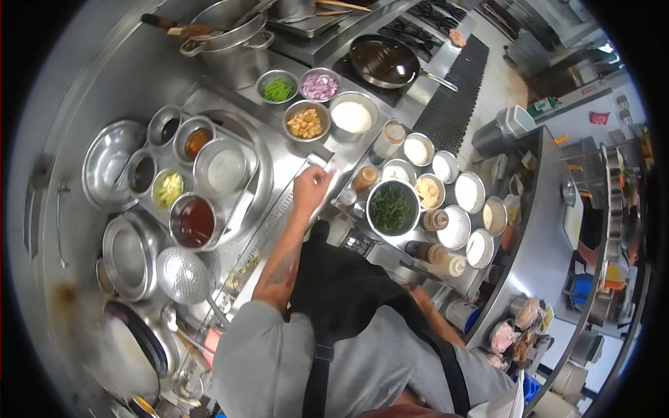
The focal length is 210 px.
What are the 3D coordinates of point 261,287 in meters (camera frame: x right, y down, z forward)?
(-0.161, 0.156, 0.437)

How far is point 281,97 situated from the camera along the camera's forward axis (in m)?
0.66

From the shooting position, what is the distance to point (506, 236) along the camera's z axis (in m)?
0.88

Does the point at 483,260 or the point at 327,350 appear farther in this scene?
the point at 483,260

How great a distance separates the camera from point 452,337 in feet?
1.40

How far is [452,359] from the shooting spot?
21.3 cm

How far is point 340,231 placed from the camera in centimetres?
144.2

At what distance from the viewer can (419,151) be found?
71.5 centimetres

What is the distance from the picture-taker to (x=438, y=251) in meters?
0.56

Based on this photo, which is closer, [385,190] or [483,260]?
[385,190]

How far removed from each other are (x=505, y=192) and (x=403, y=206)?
3.177 ft

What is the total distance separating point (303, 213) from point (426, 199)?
476 millimetres

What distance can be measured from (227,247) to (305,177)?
43.7 centimetres

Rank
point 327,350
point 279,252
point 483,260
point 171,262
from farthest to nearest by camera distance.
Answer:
1. point 483,260
2. point 171,262
3. point 279,252
4. point 327,350

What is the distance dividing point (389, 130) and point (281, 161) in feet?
1.30

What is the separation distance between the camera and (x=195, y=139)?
1.799 feet

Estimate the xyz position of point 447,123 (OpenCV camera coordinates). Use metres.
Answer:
(0.995, -0.818, 1.546)

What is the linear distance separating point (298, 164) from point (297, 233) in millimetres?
357

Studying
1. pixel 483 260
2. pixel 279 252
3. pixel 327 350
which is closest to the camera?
pixel 327 350

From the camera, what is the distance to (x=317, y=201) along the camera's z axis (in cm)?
48.9

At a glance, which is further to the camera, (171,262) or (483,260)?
(483,260)

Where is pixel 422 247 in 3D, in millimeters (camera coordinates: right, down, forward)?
(288, 101, 647)

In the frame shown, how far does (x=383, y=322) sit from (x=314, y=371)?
15.2cm
